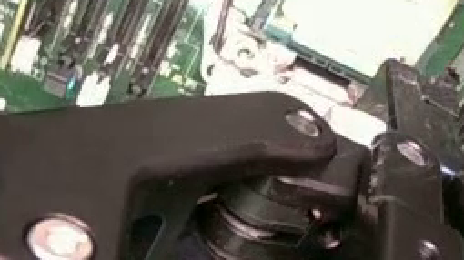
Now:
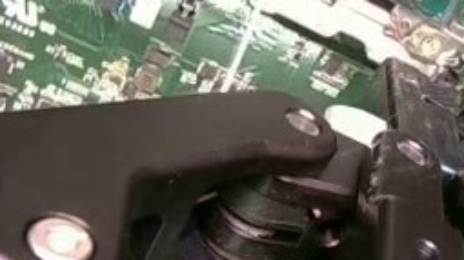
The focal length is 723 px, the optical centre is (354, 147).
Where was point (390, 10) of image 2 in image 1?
[346, 86]
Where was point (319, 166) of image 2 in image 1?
on the gripper
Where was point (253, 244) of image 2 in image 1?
on the gripper
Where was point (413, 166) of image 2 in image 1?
on the gripper
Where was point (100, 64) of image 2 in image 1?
hidden
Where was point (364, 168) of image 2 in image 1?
on the gripper
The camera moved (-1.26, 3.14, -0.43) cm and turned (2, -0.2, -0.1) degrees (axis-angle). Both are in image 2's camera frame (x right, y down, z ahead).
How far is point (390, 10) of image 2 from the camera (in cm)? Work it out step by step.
Same point in image 1: (346, 86)
Lens distortion: small
With the camera's turn undone = (346, 86) rotated by (-2, 0.2, 0.1) degrees = (349, 111)
Disparity in y = 111 − 10 = 101 px
Pixels from centre = 111 − 147 = -36 px
Depth = (focal length × move down − pixels from centre × move ahead) / disparity = (723 × 3.14 − (-36) × (-0.43)) / 101 = (2270.22 − 15.48) / 101 = 2254.74 / 101 = 22.3 cm
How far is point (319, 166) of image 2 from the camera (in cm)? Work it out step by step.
Same point in image 1: it moves with the camera, so can't triangulate
Depth by eye ≈ 11.6 cm
